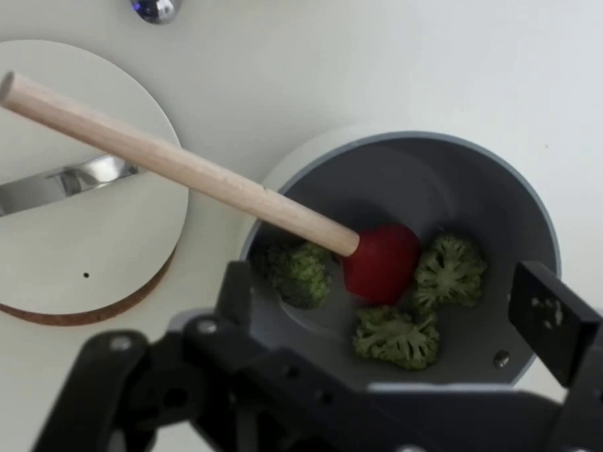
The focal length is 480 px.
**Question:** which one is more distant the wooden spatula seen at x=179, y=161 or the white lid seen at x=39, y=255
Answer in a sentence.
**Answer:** Checking the wooden spatula seen at x=179, y=161 against the white lid seen at x=39, y=255, the farther from the camera turns out to be the white lid.

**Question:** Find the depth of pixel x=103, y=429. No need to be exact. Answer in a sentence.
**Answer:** The camera sees pixel x=103, y=429 at a depth of 0.08 metres.

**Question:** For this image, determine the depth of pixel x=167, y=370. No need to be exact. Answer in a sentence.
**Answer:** Pixel x=167, y=370 lies at roughly 0.11 metres from the camera.

